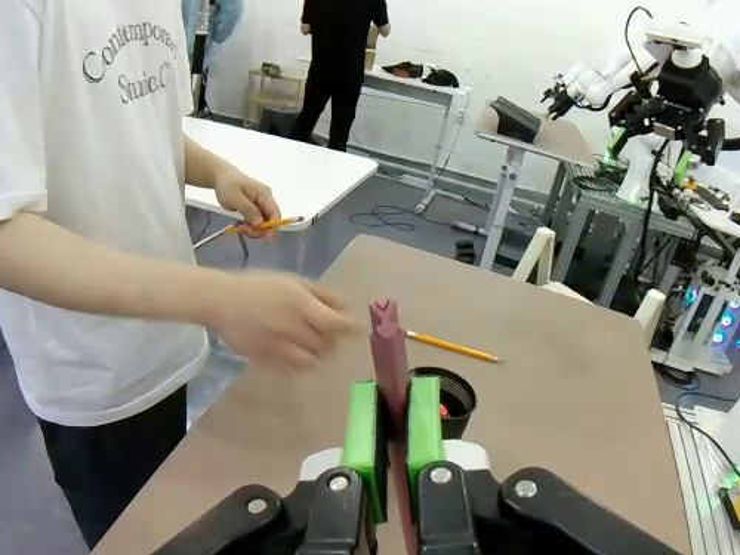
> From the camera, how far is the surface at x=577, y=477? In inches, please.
Roughly 23.6 in.
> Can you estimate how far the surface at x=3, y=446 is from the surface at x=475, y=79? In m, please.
Just about 3.687 m.
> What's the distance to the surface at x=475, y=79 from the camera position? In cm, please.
Depth: 376.5 cm.
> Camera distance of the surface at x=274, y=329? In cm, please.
47.0 cm from the camera.
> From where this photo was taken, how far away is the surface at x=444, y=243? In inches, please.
129.8 in or so.
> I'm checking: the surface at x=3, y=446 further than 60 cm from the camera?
yes
